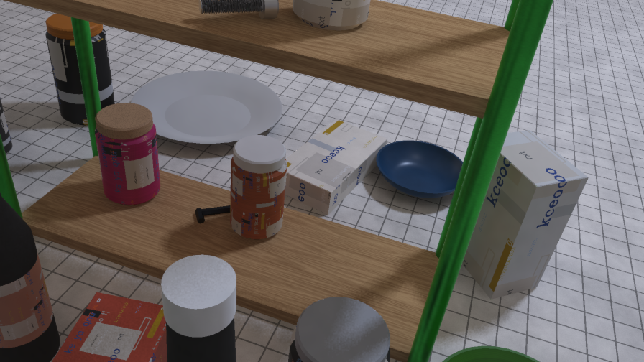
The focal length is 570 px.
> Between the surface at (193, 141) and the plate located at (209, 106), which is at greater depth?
The plate located at (209, 106).
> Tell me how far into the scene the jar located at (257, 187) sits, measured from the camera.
About 619 millimeters.
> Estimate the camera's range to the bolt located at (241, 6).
About 458 millimeters.
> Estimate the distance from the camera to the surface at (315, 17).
About 460 millimeters.
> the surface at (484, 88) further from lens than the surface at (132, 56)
No.
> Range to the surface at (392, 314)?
About 600 millimeters.
